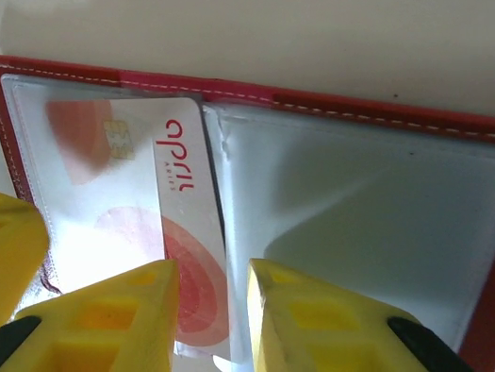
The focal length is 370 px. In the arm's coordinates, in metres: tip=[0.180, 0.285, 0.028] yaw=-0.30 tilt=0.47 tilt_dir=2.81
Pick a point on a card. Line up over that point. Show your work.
Card: at (182, 164)
Where the gripper would land: (229, 255)
Error right in the image ≈ -0.013 m
Error up in the image ≈ 0.025 m
Image right, in the arm's axes = (cos(yaw), sin(yaw)) = (cos(-0.30), sin(-0.30)) = (0.955, -0.296)
Image up, in the arm's axes = (-sin(yaw), cos(yaw)) = (0.296, 0.955)
Move = error right × image right + error up × image up = -0.013 × (0.955, -0.296) + 0.025 × (0.296, 0.955) = (-0.005, 0.028) m
Target = tip + move = (0.180, 0.285) + (-0.005, 0.028) = (0.175, 0.313) m
Distance to move = √((-0.005)² + 0.028²) = 0.028 m
Lined up before moving (within 0.02 m)? 0.028 ≥ 0.02, so no
